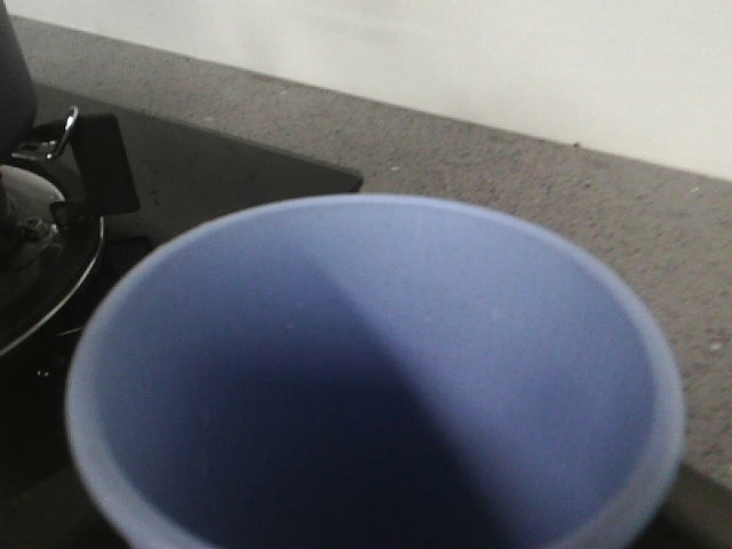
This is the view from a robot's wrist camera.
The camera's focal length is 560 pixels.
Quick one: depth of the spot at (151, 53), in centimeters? 46.3 cm
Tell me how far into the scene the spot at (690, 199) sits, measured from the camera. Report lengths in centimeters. 31.9 cm
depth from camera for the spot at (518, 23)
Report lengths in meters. 0.333 m
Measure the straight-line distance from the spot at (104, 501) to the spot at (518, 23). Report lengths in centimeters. 33.9 cm
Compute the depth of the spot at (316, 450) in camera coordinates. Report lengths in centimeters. 12.8 cm
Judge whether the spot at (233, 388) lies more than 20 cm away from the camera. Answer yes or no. no
